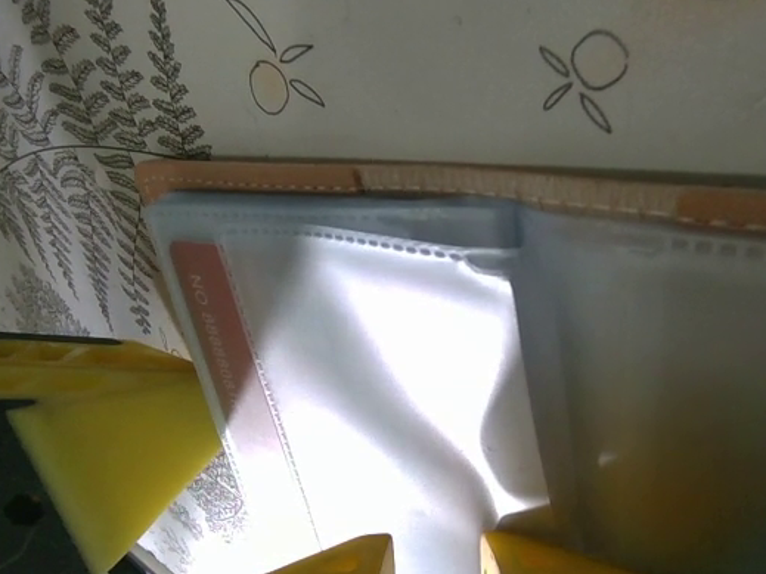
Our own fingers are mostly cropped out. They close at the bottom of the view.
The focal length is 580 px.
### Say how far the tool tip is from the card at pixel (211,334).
The gap is 6.0cm.

